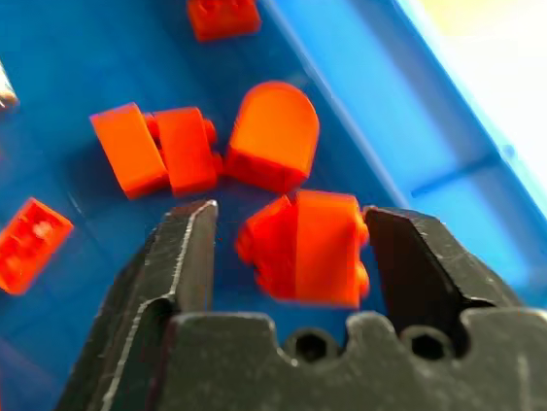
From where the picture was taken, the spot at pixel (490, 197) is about 13 centimeters away.
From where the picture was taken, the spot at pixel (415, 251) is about 8 centimeters away.
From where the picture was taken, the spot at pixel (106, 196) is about 15 centimeters away.
